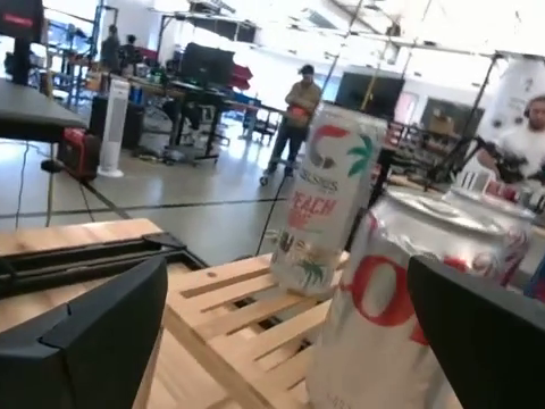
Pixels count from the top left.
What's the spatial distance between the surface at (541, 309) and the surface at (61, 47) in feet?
18.7
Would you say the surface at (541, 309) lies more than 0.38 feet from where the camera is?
No
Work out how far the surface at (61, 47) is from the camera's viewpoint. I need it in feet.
15.1
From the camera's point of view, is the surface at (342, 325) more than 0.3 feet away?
Yes
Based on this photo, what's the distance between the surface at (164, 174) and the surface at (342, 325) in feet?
13.7
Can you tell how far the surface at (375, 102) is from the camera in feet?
9.8
